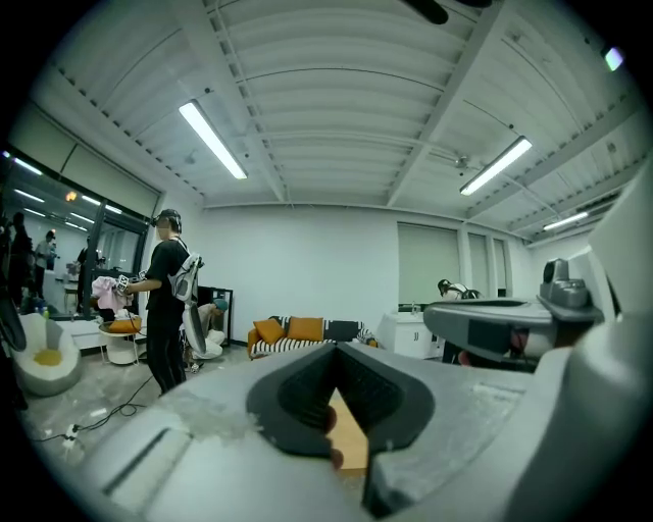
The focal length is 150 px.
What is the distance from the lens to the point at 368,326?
92.20 inches

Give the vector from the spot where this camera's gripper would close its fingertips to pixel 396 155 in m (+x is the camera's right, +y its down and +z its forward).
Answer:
(0.795, -1.390, 1.466)

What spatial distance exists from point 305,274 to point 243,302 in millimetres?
1215

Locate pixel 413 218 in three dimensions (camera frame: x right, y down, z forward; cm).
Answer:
(155.3, -85.2, 262.5)

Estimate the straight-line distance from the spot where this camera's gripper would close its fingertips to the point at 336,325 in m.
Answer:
2.367

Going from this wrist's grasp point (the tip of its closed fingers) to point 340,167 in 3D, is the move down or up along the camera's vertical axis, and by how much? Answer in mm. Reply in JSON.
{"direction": "up", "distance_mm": 1383}

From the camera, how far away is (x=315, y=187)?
7.827 ft

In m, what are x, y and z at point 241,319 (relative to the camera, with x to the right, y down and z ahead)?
(-1.569, 0.979, 2.383)

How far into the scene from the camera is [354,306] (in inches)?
94.46

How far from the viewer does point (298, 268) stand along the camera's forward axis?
2.500 metres

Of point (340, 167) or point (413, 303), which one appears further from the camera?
point (413, 303)

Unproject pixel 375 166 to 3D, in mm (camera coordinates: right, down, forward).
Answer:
(605, -1312, 1823)

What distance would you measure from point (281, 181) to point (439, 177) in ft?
7.892

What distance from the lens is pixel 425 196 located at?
227.2 cm

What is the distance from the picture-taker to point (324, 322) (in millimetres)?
2325

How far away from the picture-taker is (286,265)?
2.509 metres

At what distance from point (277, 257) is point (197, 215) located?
1986 mm

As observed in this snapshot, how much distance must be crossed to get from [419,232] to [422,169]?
1.279 m

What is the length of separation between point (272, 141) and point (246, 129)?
1.219 ft

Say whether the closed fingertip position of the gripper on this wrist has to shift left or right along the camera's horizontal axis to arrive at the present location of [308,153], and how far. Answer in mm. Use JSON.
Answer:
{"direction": "left", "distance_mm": 289}

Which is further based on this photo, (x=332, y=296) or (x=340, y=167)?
(x=332, y=296)

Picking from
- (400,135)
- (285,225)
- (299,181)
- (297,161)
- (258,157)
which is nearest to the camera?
(400,135)

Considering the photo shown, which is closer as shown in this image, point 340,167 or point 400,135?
point 400,135

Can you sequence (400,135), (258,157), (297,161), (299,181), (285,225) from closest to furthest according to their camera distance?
(400,135) → (258,157) → (297,161) → (299,181) → (285,225)

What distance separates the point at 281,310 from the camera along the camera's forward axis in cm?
240.6

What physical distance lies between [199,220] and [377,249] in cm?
354.6

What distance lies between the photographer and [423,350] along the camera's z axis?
1852mm
